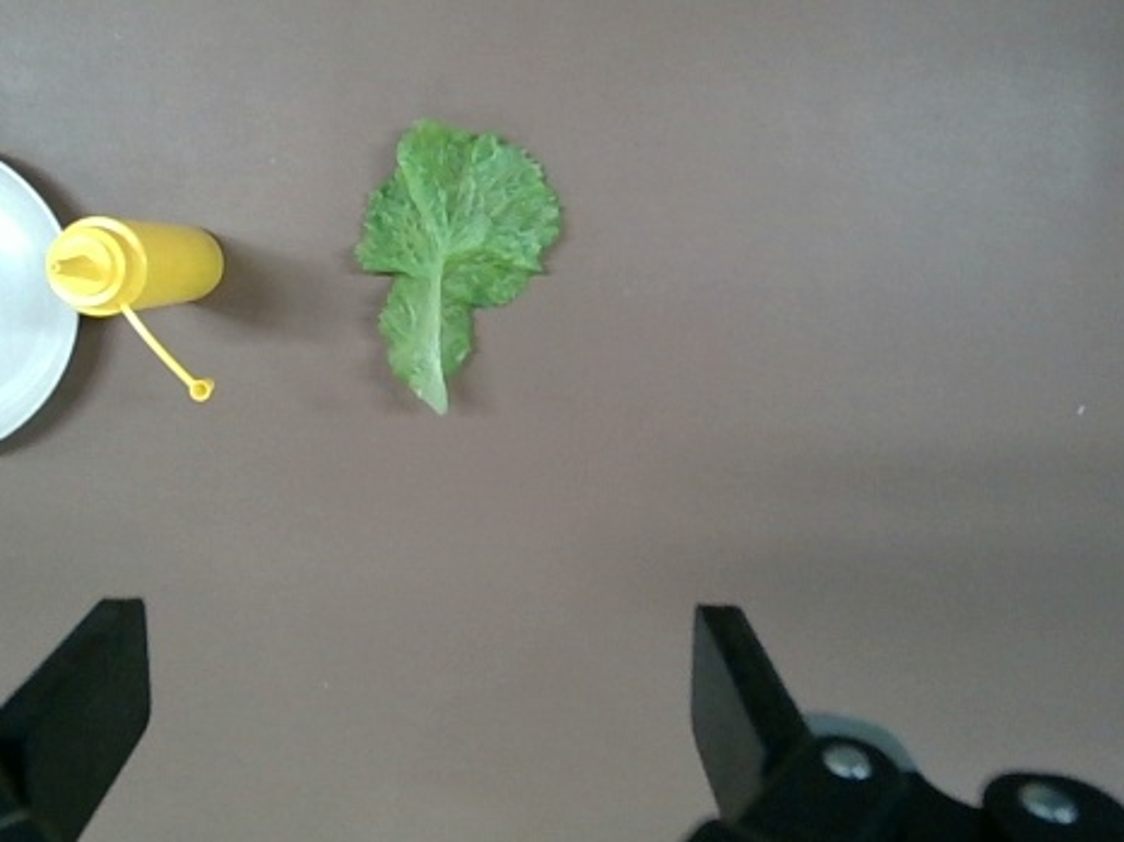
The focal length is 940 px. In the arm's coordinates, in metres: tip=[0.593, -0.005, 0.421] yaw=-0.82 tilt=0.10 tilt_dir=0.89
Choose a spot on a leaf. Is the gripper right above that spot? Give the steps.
Leaf: at (465, 217)
Going straight down, the gripper lands at: (476, 369)
Gap right in the image ≈ -0.005 m
Gap up in the image ≈ 0.095 m
Image right, in the arm's axes = (cos(yaw), sin(yaw)) = (cos(-0.82), sin(-0.82)) = (0.682, -0.731)
Image up, in the arm's axes = (-sin(yaw), cos(yaw)) = (0.731, 0.682)
Move = gap right × image right + gap up × image up = -0.005 × (0.682, -0.731) + 0.095 × (0.731, 0.682) = (0.066, 0.068) m
Goal = tip + move = (0.593, -0.005) + (0.066, 0.068) = (0.659, 0.063) m
Distance to move = √(0.066² + 0.068²) = 0.095 m
Lined up (within 0.02 m)? 0.095 ≥ 0.02, so no
